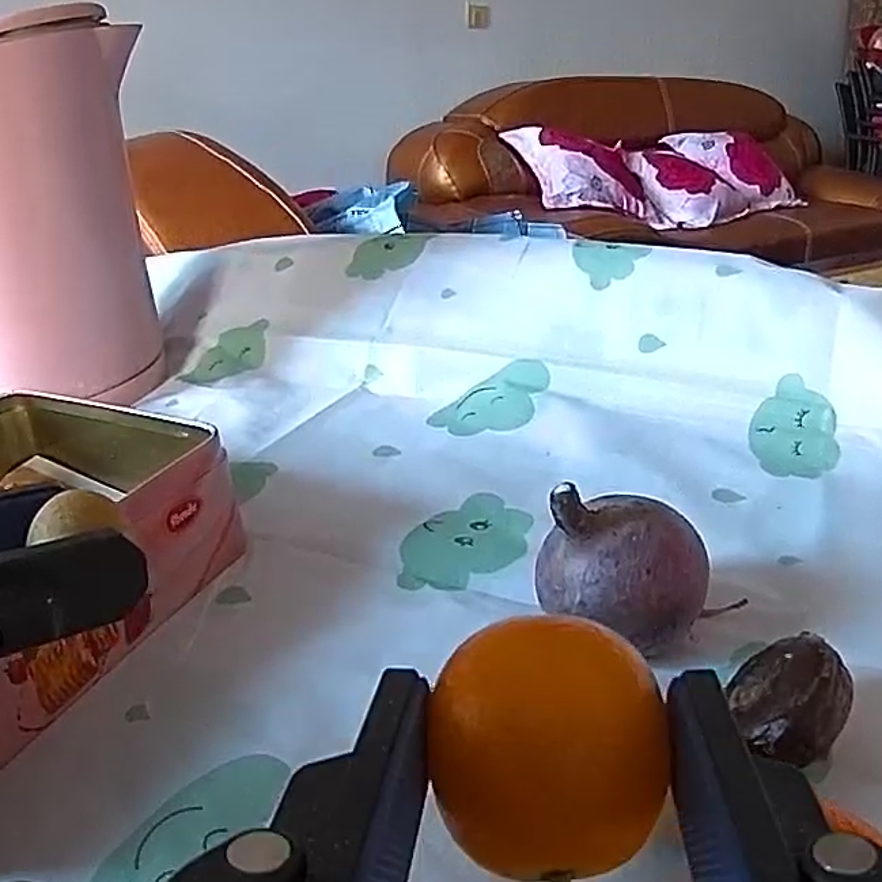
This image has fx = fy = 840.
Prompt: First claim: the dark brown fruit at (792, 692) is nearer the camera than the tall pink kettle. Second claim: the tall pink kettle is nearer the camera than the dark brown fruit at (792, 692). Which is true, the second claim or the first claim?
Response: the first claim

Prompt: If a grayscale depth render shows close things white and distant things black, which would be blacker, the tall pink kettle or the dark brown fruit at (792, 692)?
Response: the tall pink kettle

Prompt: Sliding the camera sideways to get the tall pink kettle out of the shot quickest, which way should it move, right or left?
Response: right

Prompt: To place a cup beside the tall pink kettle on the side away from the orange at (544, 716), should it go right or left of the tall pink kettle in the image?
Response: left

Prompt: If a tracker's offset is estimated x minus true x (rightward positive), and it put the estimate on the dark brown fruit at (792, 692) when the truth was the orange at (544, 716), is the offset positive or negative?
Response: positive

Prompt: Suppose two grippers wait at opposite side edges of the image. Which one, right or left, has the longer reach to the dark brown fruit at (792, 692)?
Response: left

